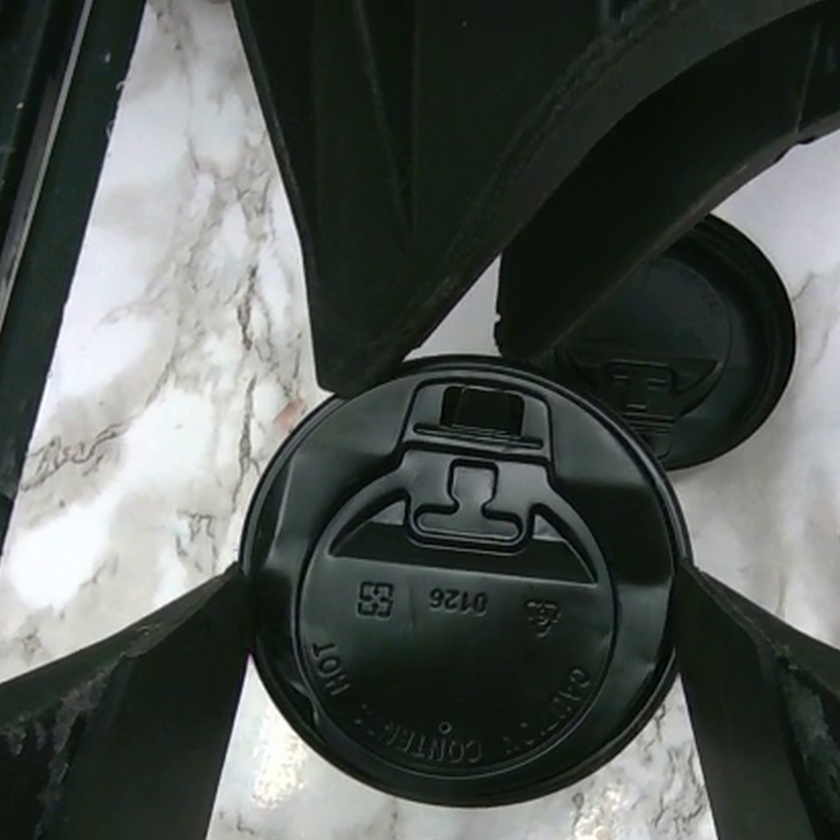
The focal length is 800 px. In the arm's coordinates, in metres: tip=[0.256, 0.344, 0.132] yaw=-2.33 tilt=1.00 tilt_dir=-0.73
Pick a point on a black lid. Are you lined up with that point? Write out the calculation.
Black lid: at (460, 576)
Going straight down, the gripper lands at: (458, 595)
Offset right in the picture ≈ 0.001 m
Offset up in the picture ≈ 0.004 m
Picture right, in the arm's axes = (cos(yaw), sin(yaw)) = (cos(-2.33), sin(-2.33)) = (-0.688, -0.725)
Picture up, in the arm's axes = (-sin(yaw), cos(yaw)) = (0.725, -0.688)
Move = offset right × picture right + offset up × picture up = 0.001 × (-0.688, -0.725) + 0.004 × (0.725, -0.688) = (0.002, -0.003) m
Goal = tip + move = (0.256, 0.344) + (0.002, -0.003) = (0.258, 0.341) m
Length of the move = √(0.002² + (-0.003)²) = 0.004 m
Lined up (within 0.02 m)? 0.004 < 0.02, so yes
